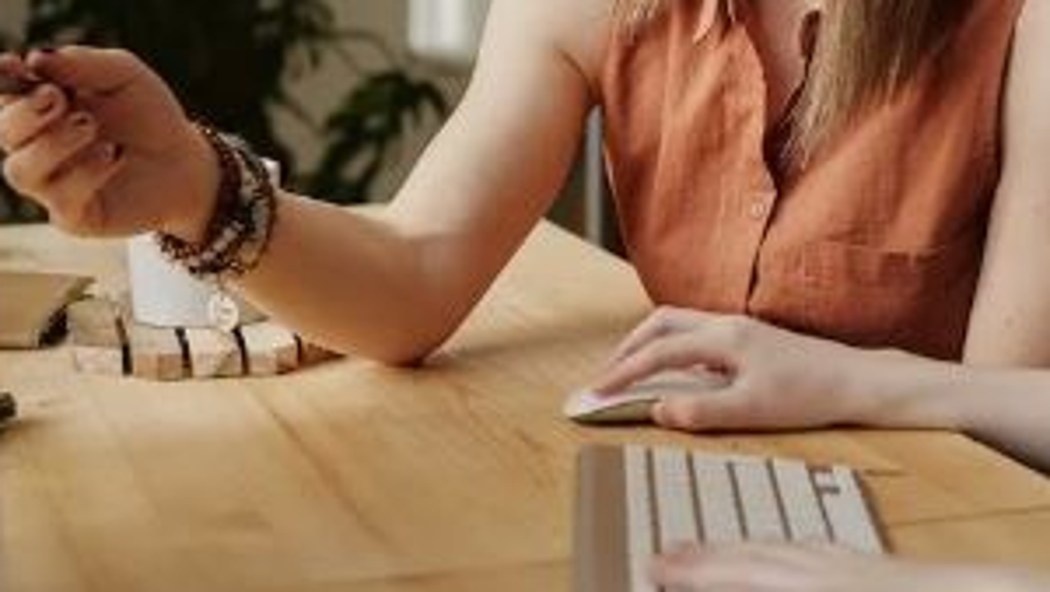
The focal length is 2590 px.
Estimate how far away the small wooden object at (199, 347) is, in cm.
162.6
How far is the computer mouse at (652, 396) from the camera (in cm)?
146.3
